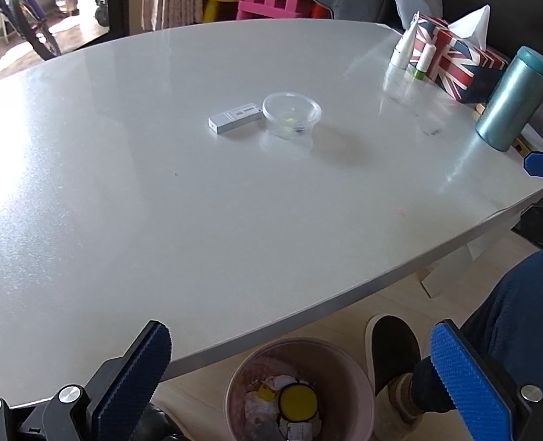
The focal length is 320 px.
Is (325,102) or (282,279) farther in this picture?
(325,102)

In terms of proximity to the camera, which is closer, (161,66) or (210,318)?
(210,318)

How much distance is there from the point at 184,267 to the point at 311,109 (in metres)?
0.208

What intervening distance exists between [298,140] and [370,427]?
38.1 centimetres

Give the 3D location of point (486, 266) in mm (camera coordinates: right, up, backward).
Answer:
(649, -134, -809)

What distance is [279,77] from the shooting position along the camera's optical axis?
400mm

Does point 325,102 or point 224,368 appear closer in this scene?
point 325,102

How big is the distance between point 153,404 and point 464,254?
0.721 meters

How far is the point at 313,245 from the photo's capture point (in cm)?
24.7

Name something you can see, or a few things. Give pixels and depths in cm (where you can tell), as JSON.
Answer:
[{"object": "pink trash bin", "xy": [300, 405], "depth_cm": 52.4}, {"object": "grey table", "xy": [140, 208], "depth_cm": 25.1}, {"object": "teal thermos", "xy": [515, 98], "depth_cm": 31.7}, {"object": "Union Jack tissue box", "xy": [453, 55], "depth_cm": 41.6}, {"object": "clear plastic cup", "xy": [291, 114]}, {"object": "small white box", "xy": [235, 119], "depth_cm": 31.7}]

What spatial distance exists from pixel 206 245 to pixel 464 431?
28.52 inches

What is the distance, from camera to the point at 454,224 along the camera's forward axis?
279 mm

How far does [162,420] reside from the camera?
1.547 feet

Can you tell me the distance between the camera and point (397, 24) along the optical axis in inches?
27.17

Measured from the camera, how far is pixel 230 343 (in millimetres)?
200

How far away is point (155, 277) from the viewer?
0.712ft

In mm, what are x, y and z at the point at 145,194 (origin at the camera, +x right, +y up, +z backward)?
(-108, 23, -260)

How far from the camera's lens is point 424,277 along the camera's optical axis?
0.764 m
